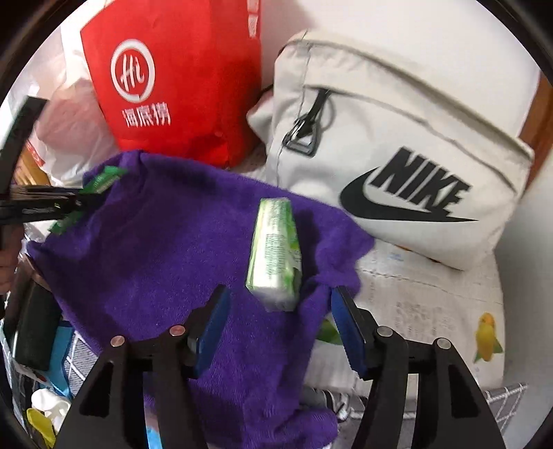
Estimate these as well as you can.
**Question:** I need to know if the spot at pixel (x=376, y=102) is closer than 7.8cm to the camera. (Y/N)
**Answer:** N

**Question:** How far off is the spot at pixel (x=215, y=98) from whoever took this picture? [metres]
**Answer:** 0.173m

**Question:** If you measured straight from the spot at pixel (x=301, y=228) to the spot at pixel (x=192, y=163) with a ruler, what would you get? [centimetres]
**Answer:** 14.5cm

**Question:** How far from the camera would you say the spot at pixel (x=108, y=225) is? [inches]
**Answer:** 7.9in

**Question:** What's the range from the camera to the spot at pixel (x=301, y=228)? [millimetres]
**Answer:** 187mm

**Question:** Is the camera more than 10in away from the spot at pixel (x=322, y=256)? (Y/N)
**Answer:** N

